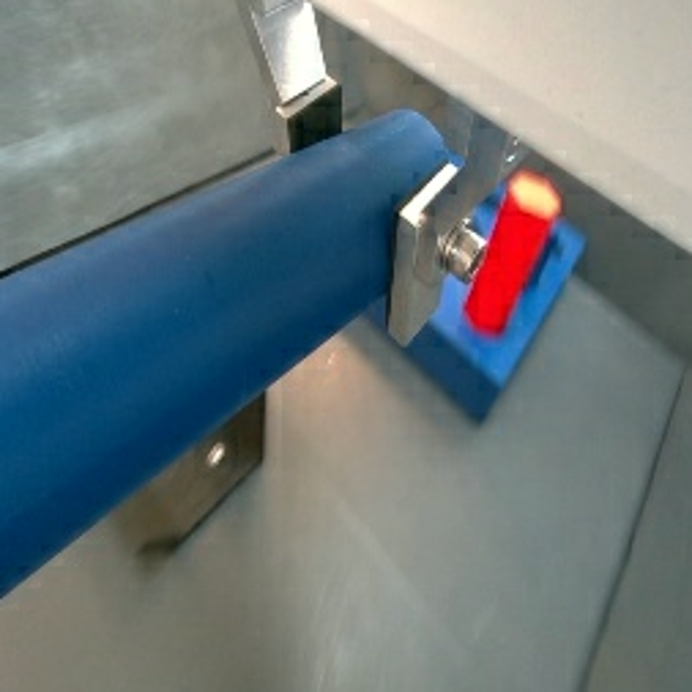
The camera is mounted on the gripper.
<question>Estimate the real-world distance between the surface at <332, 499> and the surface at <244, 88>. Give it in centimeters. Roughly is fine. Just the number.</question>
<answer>42</answer>
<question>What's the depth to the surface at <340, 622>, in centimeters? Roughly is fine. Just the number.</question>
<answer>30</answer>
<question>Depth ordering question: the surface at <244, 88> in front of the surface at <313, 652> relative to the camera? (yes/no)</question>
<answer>No</answer>
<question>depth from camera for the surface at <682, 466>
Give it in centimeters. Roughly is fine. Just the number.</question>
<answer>39</answer>
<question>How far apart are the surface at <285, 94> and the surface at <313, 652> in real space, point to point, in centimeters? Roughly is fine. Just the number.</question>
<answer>26</answer>
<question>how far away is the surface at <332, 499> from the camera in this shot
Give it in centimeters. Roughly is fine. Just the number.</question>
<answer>34</answer>
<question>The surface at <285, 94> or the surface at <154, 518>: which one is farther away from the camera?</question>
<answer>surface at <154, 518></answer>
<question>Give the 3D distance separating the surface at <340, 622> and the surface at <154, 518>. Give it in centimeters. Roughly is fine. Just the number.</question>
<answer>14</answer>
